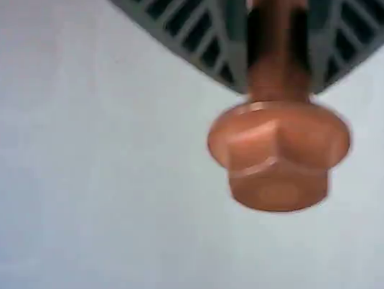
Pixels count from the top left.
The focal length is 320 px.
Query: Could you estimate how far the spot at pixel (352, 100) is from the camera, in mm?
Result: Approx. 318 millimeters.
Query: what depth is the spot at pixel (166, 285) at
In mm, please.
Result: Approx. 283 millimeters.
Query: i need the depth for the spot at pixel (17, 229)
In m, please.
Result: Approx. 0.28 meters.
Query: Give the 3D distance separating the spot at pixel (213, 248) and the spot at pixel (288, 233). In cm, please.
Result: Approx. 7 centimeters.
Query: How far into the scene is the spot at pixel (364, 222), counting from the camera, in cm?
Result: Approx. 30 centimeters.
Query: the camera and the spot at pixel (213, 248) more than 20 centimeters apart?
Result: Yes.
